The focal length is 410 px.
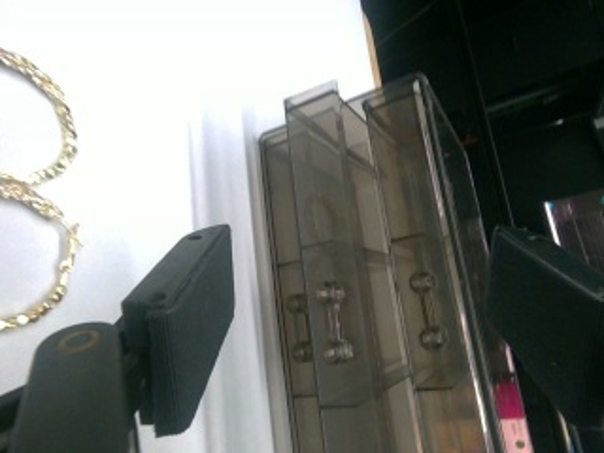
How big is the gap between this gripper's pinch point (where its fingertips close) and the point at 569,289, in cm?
5.4

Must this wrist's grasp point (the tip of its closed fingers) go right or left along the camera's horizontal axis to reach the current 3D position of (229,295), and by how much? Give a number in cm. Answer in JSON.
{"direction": "left", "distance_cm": 3.0}

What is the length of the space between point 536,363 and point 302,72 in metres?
0.306

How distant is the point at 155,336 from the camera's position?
0.213ft

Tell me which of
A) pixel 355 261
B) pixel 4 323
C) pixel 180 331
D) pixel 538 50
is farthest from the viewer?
pixel 538 50

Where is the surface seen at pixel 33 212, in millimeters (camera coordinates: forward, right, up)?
(132, -85, 5)

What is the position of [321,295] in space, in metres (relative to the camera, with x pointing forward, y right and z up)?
(0.215, 0.011, -0.036)

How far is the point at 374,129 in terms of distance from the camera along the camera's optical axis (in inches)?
8.48

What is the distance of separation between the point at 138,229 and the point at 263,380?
3.96 inches

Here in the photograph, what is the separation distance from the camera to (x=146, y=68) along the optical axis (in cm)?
18.8

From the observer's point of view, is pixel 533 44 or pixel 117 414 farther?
pixel 533 44

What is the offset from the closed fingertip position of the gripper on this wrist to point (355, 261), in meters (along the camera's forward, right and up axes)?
(0.098, 0.015, -0.011)

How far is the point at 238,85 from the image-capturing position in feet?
0.822

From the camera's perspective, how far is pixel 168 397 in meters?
0.067

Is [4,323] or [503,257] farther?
[4,323]

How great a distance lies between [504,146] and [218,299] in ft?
6.056

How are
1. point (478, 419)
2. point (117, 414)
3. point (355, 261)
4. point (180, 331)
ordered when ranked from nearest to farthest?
point (117, 414), point (180, 331), point (478, 419), point (355, 261)

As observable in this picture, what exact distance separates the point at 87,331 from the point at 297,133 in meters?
0.187

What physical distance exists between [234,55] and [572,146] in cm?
170.8

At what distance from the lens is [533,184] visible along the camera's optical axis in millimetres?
1574

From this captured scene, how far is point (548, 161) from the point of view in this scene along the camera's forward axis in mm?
1575

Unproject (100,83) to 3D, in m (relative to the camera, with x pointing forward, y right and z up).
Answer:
(0.165, -0.080, 0.057)

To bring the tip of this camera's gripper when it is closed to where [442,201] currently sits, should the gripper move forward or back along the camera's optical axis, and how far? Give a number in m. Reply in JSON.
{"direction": "forward", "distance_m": 0.081}

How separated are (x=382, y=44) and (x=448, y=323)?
139.7 centimetres

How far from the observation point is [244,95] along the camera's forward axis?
25.4 cm

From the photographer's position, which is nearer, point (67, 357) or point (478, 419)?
point (67, 357)

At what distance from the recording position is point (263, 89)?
27.6cm
